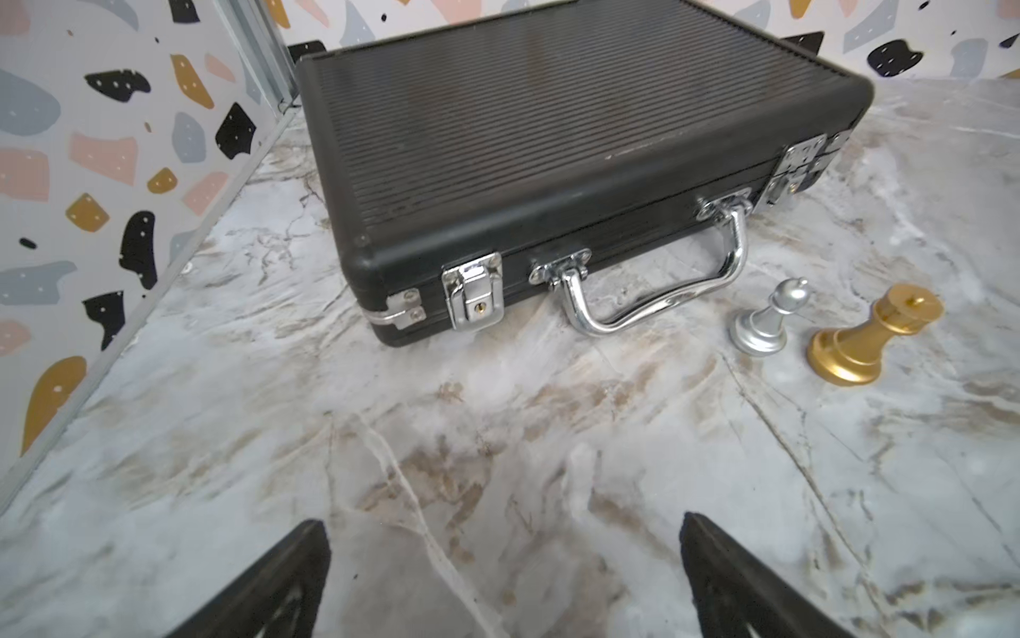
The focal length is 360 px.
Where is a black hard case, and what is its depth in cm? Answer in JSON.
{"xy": [540, 134], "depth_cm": 18.4}
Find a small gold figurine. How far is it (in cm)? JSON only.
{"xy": [844, 351], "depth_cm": 16.6}
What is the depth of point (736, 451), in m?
0.160
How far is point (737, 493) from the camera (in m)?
0.151
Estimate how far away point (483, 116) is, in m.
0.196
